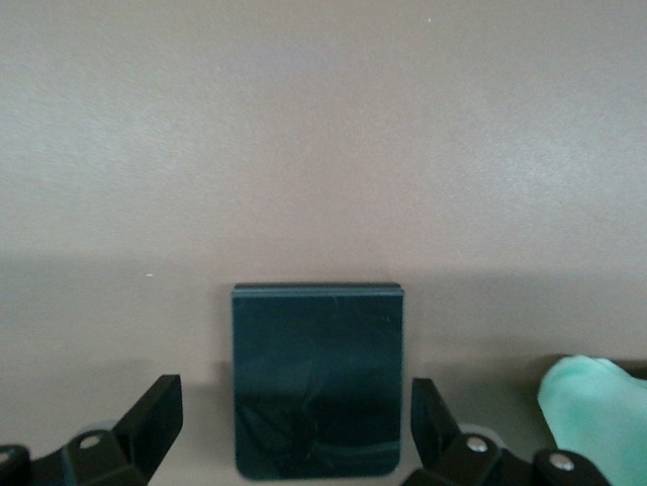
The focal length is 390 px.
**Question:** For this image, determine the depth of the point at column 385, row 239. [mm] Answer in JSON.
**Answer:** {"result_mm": 176}

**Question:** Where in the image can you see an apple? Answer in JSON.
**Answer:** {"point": null}

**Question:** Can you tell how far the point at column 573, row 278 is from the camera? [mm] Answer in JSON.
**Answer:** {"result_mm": 181}

